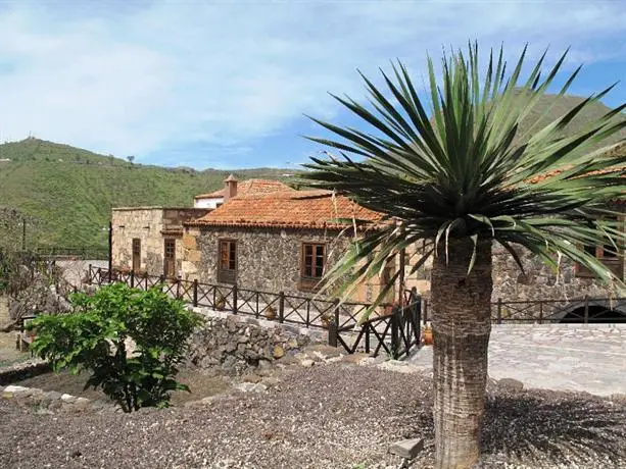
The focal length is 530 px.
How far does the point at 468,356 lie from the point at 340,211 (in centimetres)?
1122

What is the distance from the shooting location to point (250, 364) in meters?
14.4

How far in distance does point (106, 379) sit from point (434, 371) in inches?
221

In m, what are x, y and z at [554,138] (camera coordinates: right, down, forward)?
(2.20, -0.88, 4.85)

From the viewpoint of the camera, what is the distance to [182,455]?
514 centimetres

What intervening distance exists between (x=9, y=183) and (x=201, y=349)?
51719mm

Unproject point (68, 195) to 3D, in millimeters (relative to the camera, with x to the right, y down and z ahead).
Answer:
(-26136, -4210, 56812)

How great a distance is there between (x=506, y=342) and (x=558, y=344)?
3.49 feet

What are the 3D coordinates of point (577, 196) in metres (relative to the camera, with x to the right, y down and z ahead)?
(2.02, -0.29, 4.05)

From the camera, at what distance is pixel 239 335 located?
14.8m

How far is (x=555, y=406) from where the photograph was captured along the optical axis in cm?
632

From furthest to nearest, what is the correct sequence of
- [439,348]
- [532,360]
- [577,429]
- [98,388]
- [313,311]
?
[313,311], [98,388], [532,360], [577,429], [439,348]

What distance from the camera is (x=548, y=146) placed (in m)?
4.44

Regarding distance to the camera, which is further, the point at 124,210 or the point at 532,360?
the point at 124,210

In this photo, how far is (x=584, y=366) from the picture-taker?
375 inches

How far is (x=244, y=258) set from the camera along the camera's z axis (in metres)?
18.4

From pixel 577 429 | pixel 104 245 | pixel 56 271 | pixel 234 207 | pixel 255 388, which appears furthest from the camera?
pixel 104 245

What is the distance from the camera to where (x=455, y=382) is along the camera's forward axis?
14.7 feet

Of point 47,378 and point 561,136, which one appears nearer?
point 561,136

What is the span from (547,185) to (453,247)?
2.93 ft

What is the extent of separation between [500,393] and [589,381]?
2.50 metres

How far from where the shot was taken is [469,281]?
4492mm

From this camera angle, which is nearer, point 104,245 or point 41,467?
point 41,467
